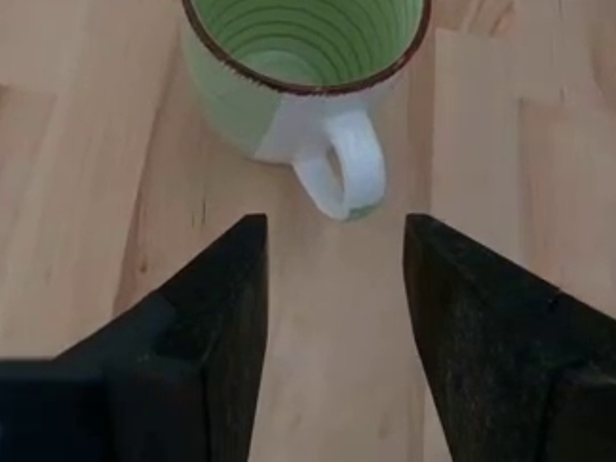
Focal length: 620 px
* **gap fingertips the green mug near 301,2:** 18 centimetres.
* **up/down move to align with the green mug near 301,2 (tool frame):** 2 centimetres up.
